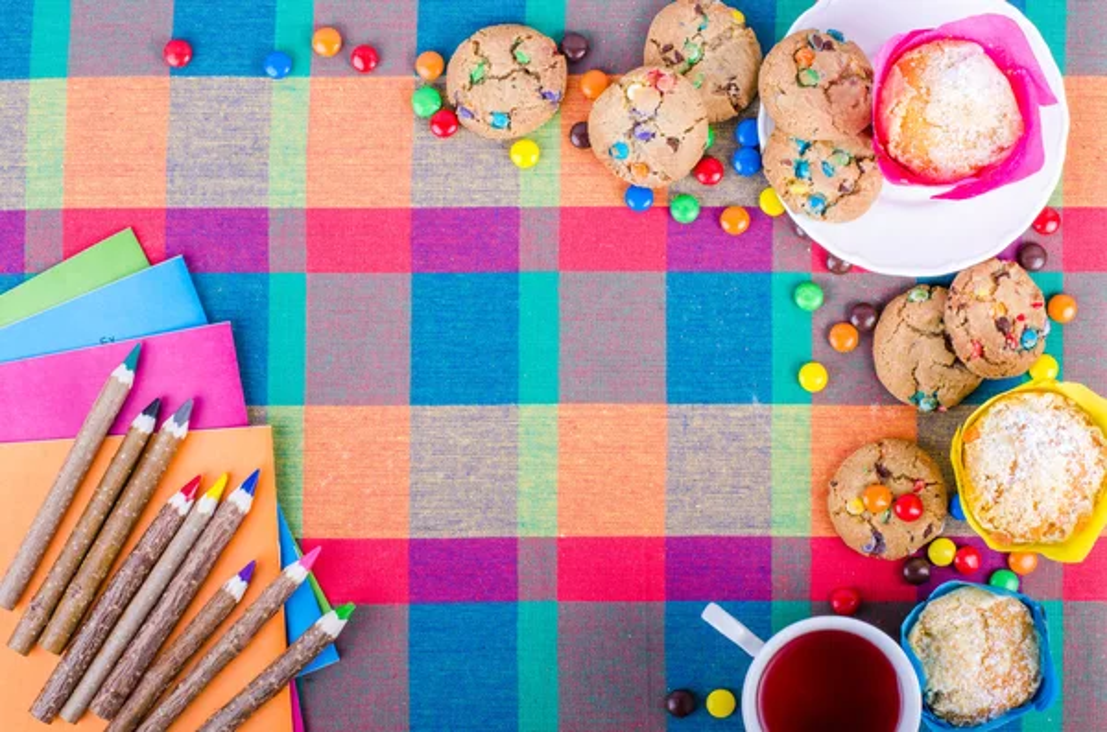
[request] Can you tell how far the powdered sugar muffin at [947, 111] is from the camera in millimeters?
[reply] 603 mm
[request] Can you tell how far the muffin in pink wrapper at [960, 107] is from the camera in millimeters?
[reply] 602 mm
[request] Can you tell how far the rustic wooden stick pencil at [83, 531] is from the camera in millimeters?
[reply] 658 mm
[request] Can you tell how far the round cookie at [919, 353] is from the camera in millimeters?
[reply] 652 mm
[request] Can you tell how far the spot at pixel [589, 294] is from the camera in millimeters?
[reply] 677 mm
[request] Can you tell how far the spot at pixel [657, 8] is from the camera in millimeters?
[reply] 682 mm
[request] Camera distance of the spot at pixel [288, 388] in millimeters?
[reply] 677 mm
